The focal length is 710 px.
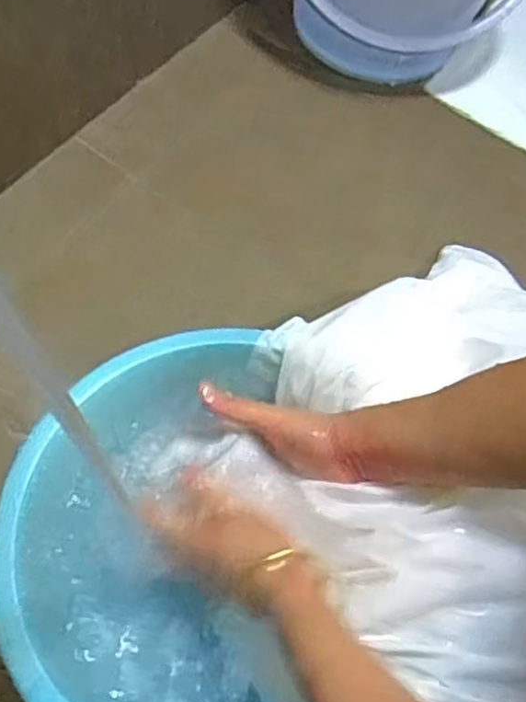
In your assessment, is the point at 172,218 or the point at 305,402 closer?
the point at 305,402

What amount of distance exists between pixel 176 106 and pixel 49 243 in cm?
24.7

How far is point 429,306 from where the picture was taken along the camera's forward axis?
666 millimetres

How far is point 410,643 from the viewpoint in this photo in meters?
0.477

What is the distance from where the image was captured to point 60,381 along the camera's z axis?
0.695m

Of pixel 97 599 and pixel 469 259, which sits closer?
pixel 97 599

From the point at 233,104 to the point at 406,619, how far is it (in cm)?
65.3

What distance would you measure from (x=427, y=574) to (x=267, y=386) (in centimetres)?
20.4

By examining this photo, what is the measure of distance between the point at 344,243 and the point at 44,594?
1.709 ft

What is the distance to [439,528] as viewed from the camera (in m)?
0.493

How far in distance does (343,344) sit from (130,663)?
0.996 feet

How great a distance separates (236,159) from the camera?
0.862 m

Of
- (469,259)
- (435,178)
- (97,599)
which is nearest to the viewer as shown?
(97,599)

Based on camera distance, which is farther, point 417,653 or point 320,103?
point 320,103

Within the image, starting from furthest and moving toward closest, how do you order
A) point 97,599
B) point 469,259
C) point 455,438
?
point 469,259, point 97,599, point 455,438

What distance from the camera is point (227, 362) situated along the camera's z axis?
59.1 centimetres

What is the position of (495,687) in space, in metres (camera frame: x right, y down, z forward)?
(0.159, 0.232, 0.476)

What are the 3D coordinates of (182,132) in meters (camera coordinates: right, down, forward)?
(-0.097, -0.260, 0.858)

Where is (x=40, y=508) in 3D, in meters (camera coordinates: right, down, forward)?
(-0.177, 0.126, 0.550)

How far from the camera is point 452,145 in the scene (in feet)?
2.977

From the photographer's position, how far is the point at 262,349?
58.6 centimetres

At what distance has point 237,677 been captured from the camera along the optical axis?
532 mm

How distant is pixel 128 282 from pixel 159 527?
335mm
